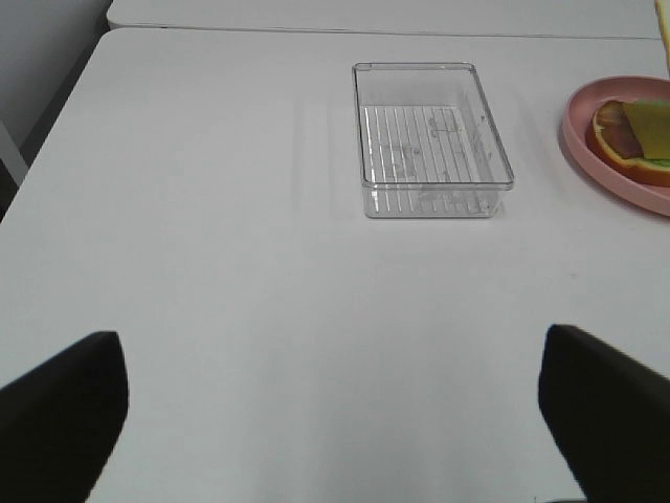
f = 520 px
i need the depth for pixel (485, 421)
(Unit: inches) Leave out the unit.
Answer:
14.1
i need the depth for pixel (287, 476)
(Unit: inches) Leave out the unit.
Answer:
13.1
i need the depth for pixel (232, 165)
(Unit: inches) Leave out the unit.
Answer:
20.7
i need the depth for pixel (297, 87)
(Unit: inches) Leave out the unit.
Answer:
24.3
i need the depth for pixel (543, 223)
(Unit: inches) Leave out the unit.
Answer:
19.0
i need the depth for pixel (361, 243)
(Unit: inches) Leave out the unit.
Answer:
18.2
